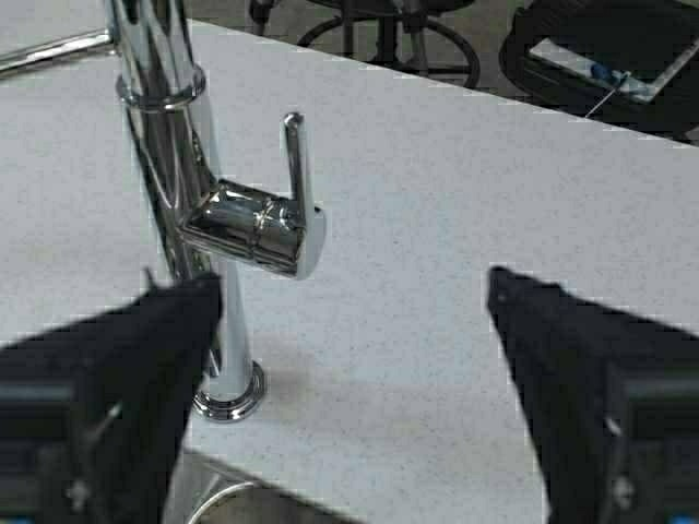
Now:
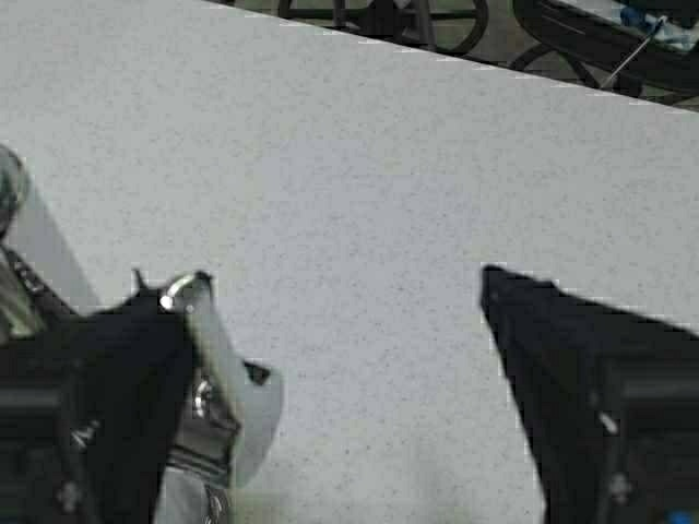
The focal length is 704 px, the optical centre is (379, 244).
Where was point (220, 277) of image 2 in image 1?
hidden
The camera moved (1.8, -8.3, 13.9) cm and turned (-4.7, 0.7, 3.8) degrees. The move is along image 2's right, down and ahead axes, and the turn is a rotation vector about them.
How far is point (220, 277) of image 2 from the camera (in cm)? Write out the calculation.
In image 1: hidden, so can't triangulate
Depth ≈ 46.1 cm
